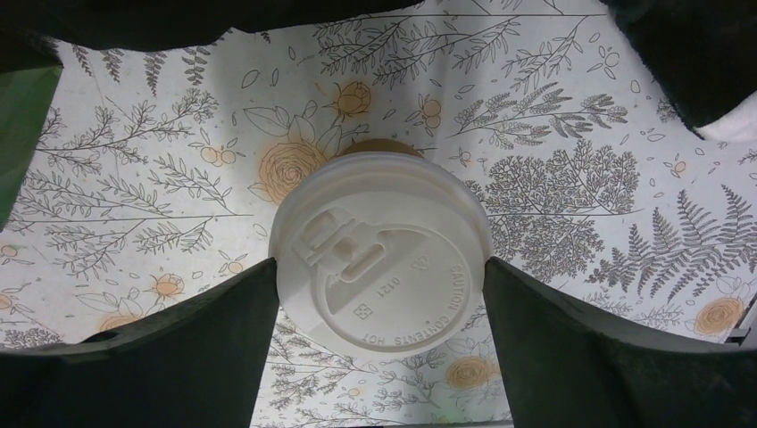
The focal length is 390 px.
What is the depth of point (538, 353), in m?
0.096
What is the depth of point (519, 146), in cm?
23.6
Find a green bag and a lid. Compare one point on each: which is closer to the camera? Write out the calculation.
Green bag: pixel (29, 70), depth ≈ 17.7 cm
Lid: pixel (382, 238), depth ≈ 13.5 cm
Compare the depths: 13.5 < 17.7
Closer to the camera: lid
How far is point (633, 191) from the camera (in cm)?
25.9
